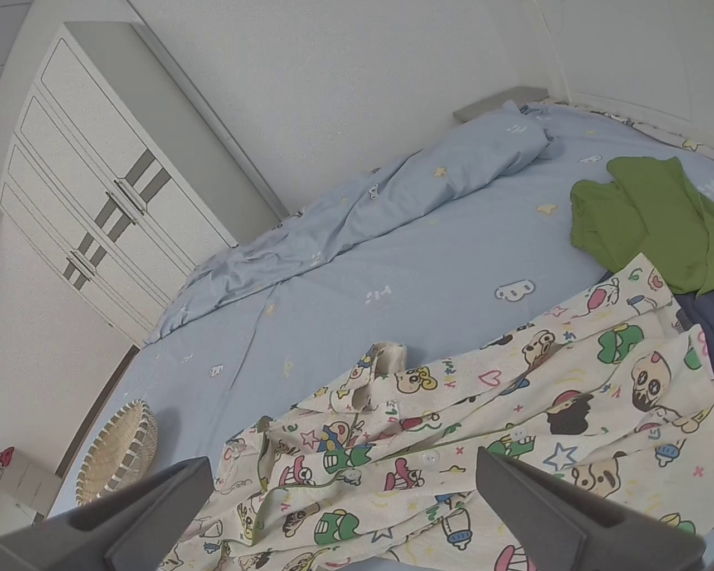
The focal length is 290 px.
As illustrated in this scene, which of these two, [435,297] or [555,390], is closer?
[555,390]

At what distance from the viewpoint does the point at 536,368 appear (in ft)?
0.822

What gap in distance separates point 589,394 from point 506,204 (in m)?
0.414

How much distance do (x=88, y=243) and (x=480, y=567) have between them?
7.432 ft

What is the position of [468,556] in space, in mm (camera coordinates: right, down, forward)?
(93, 208, 162)

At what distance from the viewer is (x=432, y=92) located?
4.457ft

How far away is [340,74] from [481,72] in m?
0.721

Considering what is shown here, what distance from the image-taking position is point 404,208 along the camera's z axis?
2.208 feet

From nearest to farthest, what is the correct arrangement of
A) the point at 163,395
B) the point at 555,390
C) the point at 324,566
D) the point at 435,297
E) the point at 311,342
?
the point at 324,566 → the point at 555,390 → the point at 435,297 → the point at 311,342 → the point at 163,395

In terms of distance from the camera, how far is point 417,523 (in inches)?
7.66

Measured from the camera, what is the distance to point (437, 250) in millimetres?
525

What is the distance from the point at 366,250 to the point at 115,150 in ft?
4.591

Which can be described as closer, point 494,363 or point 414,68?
point 494,363

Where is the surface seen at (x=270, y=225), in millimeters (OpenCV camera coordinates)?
(-528, -373, 1730)

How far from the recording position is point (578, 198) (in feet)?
1.121

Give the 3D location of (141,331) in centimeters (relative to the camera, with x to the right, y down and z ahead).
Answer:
(-166.4, 31.9, 187.9)

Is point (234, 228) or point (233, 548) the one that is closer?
point (233, 548)

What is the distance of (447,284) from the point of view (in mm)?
443

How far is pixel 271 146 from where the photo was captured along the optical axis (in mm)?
1586

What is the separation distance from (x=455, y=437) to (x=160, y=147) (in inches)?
60.41

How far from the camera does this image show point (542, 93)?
39.67 inches

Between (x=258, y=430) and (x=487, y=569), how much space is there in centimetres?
29.9

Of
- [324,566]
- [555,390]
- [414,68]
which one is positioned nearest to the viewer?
[324,566]
